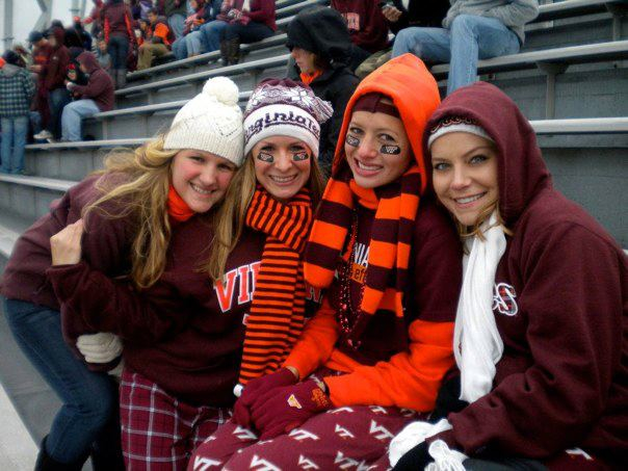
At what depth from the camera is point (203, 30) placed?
7.76 m

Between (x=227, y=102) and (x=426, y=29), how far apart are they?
200 cm

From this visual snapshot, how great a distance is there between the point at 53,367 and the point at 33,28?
1430cm

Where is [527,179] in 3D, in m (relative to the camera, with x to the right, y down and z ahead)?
(0.51, -0.13, 1.46)

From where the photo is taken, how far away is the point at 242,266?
197 cm

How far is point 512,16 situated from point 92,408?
290 cm

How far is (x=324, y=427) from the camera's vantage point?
5.13 ft

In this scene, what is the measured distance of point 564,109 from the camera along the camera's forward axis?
3.23 m

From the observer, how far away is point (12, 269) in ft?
7.32

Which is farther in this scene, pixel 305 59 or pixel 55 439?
pixel 305 59

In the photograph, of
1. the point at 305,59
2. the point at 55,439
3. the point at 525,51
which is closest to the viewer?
the point at 55,439

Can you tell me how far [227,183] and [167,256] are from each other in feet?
1.01

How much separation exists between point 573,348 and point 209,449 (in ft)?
3.19

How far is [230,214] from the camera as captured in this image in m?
1.97

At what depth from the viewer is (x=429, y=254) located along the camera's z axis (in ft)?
5.22

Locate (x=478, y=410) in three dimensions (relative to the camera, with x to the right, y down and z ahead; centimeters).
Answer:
(35, 37, 129)

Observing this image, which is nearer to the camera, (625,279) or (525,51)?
(625,279)

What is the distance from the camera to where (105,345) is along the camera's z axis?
81.7 inches

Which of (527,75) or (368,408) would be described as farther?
(527,75)

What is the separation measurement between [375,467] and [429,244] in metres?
0.56

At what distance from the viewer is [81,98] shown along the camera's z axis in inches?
312

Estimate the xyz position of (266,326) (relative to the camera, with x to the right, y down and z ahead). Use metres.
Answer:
(-0.14, 0.28, 1.87)

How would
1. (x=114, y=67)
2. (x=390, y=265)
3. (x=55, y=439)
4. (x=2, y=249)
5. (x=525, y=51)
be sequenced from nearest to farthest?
(x=390, y=265) → (x=55, y=439) → (x=525, y=51) → (x=2, y=249) → (x=114, y=67)
